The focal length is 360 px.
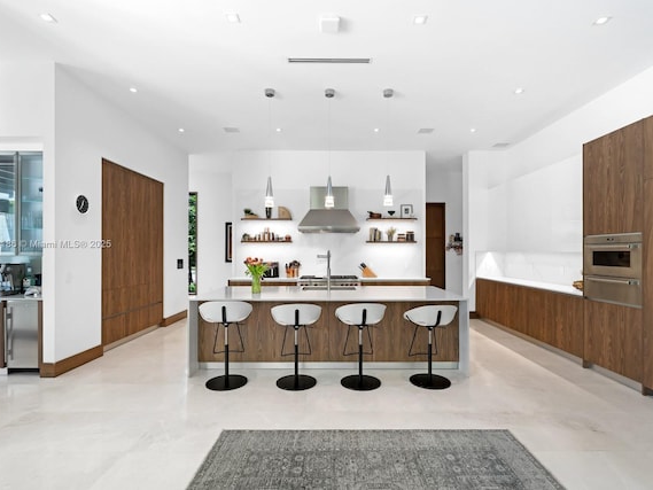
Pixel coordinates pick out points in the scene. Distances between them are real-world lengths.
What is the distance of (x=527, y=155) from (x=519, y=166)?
0.29 meters

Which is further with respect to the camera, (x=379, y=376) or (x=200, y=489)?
(x=379, y=376)

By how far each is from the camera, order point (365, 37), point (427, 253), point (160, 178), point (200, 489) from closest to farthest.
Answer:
point (200, 489)
point (365, 37)
point (160, 178)
point (427, 253)

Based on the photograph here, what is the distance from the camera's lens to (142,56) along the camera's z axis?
11.6 ft

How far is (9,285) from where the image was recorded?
3.98 meters

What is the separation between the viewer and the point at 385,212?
6750 millimetres

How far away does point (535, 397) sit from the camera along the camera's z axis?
3246 mm

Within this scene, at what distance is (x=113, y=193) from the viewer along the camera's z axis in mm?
4859

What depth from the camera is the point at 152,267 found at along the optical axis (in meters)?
5.84

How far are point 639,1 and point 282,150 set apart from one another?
5151 millimetres

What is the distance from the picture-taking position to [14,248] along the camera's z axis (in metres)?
3.96

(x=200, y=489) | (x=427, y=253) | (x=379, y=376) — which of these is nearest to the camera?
(x=200, y=489)

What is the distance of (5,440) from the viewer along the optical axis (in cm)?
258

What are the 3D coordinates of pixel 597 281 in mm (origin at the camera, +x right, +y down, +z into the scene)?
(2843, 385, 3765)

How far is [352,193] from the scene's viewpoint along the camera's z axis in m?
6.74

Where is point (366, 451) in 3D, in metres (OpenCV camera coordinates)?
(0.27, 1.37, 2.40)

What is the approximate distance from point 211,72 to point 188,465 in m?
3.55

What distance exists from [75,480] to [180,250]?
16.2 feet

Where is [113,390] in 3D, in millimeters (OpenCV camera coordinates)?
(-2014, 1376, 3458)

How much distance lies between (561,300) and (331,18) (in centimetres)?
406

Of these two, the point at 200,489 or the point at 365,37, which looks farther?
the point at 365,37

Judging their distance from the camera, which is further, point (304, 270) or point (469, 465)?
point (304, 270)

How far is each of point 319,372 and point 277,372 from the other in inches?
18.4
